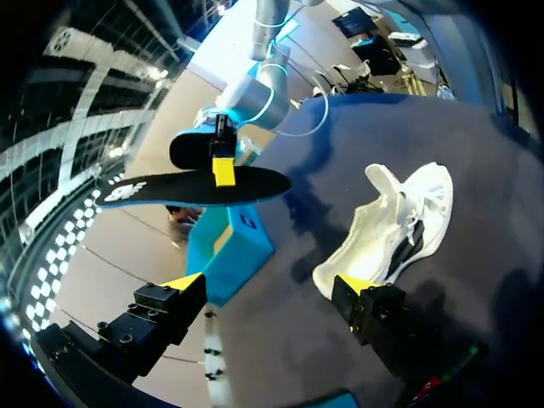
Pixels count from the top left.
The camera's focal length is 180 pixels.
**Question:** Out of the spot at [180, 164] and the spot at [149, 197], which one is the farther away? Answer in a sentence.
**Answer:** Depth comparison of the spot at [180, 164] and the spot at [149, 197]: the farther is the spot at [180, 164].

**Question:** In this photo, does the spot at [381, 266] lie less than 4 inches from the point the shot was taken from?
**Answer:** No.

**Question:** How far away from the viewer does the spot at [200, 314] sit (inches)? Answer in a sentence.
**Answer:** The camera sees the spot at [200, 314] at a depth of 72.0 inches.

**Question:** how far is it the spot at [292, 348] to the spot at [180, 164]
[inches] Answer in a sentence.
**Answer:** The spot at [292, 348] and the spot at [180, 164] sit about 16.3 inches from each other.

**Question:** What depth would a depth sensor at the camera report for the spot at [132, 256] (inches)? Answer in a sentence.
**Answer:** The spot at [132, 256] sits 63.2 inches from the camera.

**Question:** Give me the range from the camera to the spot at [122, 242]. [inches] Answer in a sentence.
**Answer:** From the viewpoint of this photo, the spot at [122, 242] is 62.9 inches away.

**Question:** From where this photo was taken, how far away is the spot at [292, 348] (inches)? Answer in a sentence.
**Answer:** The distance between the lens and the spot at [292, 348] is 11.3 inches.

